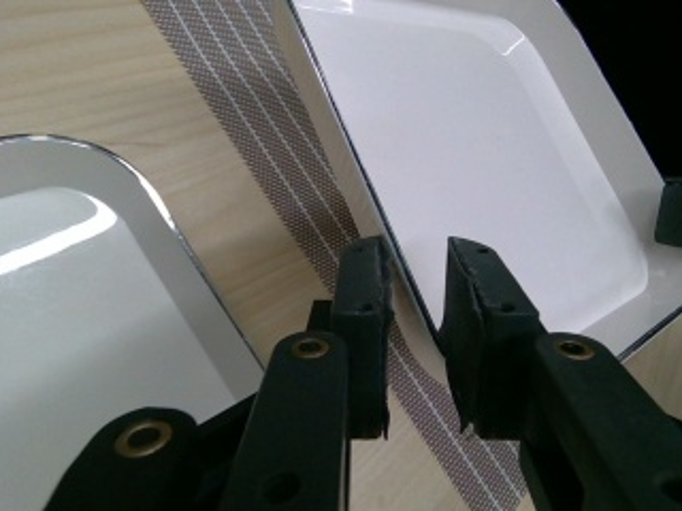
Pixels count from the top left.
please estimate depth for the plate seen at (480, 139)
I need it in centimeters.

Approximately 17.9cm.

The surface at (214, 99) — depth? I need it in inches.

Approximately 8.6in.

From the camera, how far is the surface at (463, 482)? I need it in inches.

Approximately 7.5in.

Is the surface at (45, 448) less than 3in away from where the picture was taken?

No.

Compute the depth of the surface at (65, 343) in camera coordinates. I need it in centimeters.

Approximately 14.7cm.

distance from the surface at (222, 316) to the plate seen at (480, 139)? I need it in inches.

Approximately 4.6in.

